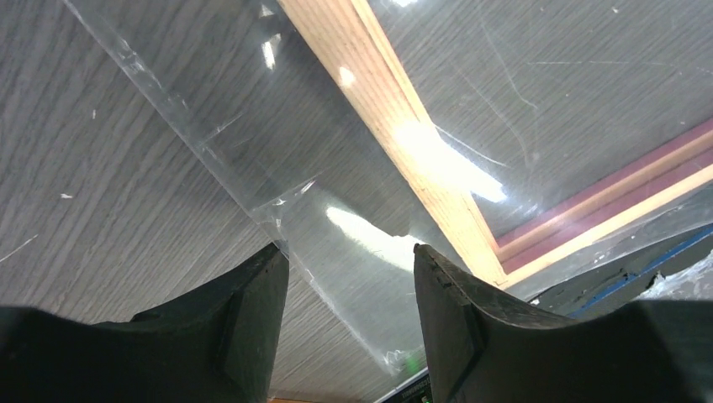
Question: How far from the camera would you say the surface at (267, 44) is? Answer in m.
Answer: around 0.111 metres

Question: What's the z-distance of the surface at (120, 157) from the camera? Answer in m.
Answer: around 0.123 metres

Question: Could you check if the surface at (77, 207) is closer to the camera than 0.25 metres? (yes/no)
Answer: yes

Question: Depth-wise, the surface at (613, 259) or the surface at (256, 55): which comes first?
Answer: the surface at (256, 55)

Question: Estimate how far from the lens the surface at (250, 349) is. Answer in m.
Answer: around 0.094 metres

